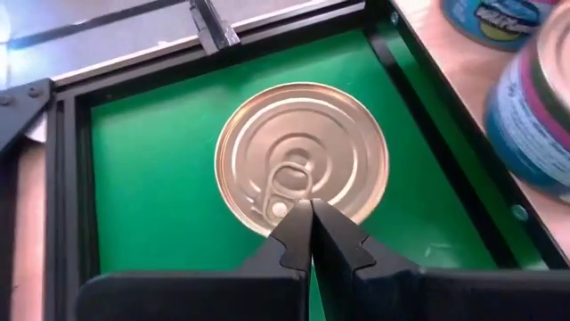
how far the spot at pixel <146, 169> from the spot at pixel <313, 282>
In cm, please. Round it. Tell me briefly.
It comes to 13 cm.

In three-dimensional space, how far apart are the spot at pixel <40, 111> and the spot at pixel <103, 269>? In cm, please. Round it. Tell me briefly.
Looks like 11 cm.

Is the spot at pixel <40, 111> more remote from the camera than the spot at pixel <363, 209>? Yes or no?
yes

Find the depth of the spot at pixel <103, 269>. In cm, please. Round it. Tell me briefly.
17 cm, roughly.

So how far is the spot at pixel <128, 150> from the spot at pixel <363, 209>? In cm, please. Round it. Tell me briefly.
The distance is about 16 cm.

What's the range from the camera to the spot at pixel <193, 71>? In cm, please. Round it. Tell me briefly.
21 cm, roughly.

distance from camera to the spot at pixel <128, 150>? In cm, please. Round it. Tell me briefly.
I'd estimate 20 cm.

